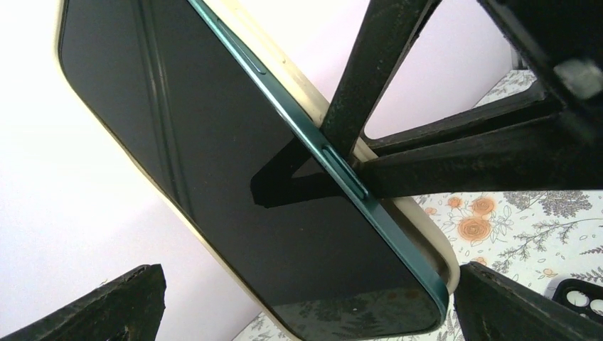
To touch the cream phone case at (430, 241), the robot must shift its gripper 3.6 centimetres to the right, 1.4 centimetres up and 0.2 centimetres forward.
